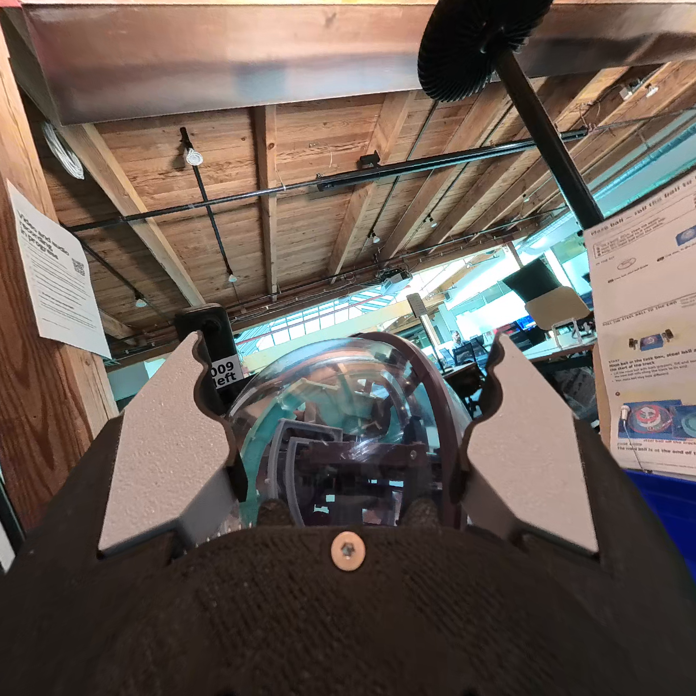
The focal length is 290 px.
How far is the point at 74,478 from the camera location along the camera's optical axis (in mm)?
64

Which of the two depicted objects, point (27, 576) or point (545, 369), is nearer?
point (27, 576)

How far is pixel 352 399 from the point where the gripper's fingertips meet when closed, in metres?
0.041

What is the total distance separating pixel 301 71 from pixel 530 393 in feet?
6.012

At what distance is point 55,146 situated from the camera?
166.5cm

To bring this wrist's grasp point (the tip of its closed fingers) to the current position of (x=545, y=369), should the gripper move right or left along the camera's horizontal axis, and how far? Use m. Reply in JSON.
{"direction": "right", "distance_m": 1.406}

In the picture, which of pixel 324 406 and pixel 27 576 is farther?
pixel 324 406

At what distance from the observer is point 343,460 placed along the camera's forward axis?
131 mm

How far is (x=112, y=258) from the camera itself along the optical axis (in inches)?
130.94

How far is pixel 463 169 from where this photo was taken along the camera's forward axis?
14.667ft

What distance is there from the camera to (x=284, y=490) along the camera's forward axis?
129mm

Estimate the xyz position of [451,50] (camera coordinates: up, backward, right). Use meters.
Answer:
(0.869, -0.852, 0.301)

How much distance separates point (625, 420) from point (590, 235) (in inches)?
13.77

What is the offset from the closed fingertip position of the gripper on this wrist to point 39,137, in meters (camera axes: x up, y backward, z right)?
(1.433, -1.852, -2.119)

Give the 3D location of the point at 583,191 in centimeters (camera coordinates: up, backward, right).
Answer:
(40.8, -76.0, 61.2)

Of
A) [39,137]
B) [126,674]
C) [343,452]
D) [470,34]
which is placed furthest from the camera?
[39,137]

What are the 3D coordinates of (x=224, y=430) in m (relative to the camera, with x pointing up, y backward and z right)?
(-0.022, -0.076, -0.032)

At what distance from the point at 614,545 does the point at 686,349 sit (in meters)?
0.538

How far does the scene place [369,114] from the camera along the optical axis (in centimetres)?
286.3

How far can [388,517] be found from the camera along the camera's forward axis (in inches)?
4.69

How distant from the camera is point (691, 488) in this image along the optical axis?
36.0 centimetres

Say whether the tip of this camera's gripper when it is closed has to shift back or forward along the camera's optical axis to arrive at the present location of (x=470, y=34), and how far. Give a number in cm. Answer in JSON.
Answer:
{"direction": "forward", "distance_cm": 67.3}

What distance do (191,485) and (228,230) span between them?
13.736 feet

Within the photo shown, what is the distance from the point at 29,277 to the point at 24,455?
1.353ft

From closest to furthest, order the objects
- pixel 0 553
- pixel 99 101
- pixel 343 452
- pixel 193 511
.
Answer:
1. pixel 193 511
2. pixel 343 452
3. pixel 0 553
4. pixel 99 101

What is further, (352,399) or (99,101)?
(99,101)

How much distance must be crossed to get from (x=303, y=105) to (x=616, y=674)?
3.292m
